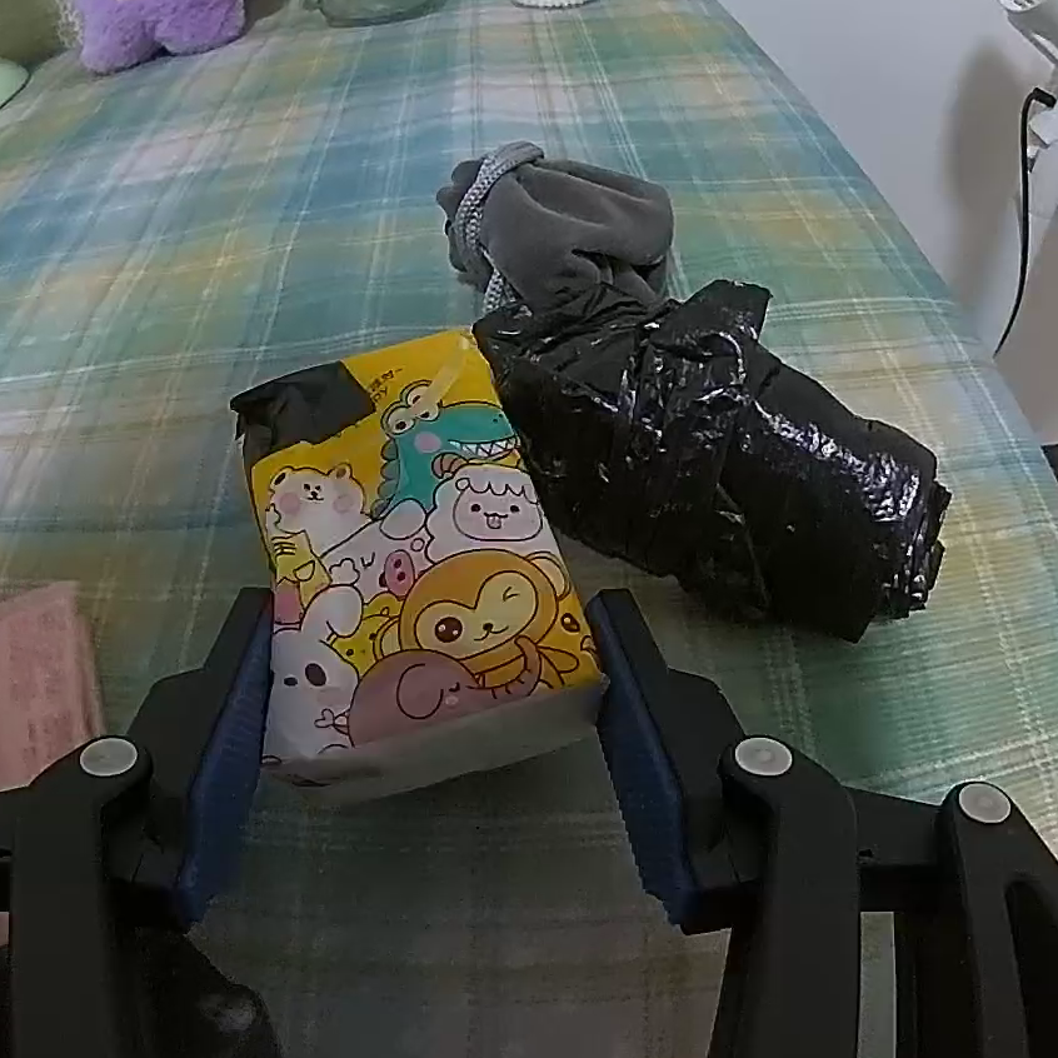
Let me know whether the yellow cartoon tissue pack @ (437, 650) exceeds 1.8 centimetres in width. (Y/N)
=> Y
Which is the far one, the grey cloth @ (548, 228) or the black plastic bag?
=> the grey cloth
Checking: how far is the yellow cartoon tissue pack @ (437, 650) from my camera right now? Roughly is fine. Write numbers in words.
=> ten centimetres
